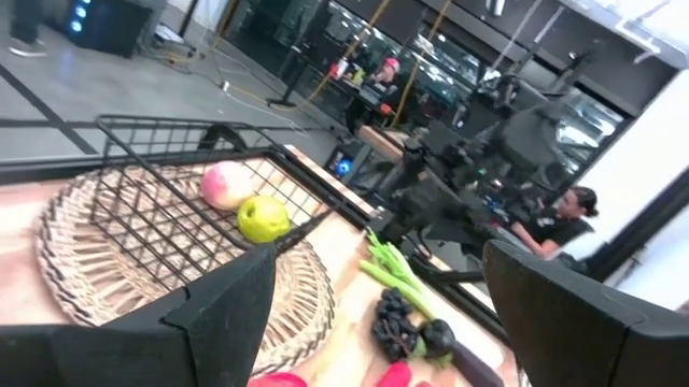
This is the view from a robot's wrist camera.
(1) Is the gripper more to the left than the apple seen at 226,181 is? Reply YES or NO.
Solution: NO.
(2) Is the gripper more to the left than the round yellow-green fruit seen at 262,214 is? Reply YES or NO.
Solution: NO.
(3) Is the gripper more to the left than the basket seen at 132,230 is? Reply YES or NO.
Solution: NO.
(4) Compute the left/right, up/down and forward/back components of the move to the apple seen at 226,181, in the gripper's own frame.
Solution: Left: 19.0 centimetres / down: 9.8 centimetres / forward: 39.4 centimetres.
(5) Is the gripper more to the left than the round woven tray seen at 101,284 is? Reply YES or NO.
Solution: NO.
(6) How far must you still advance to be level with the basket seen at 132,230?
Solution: Approx. 27.6 centimetres.
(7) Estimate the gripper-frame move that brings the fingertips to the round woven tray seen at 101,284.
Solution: Left: 25.4 centimetres / down: 14.2 centimetres / forward: 19.4 centimetres.
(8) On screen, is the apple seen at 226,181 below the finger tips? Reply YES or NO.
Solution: NO.
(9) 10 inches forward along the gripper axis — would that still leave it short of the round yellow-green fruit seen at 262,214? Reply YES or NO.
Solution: YES.
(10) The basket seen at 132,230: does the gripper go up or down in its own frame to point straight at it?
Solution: Down.
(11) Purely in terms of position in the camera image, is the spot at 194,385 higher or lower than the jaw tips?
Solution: Lower.
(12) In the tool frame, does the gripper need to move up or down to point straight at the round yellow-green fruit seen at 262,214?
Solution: Down.
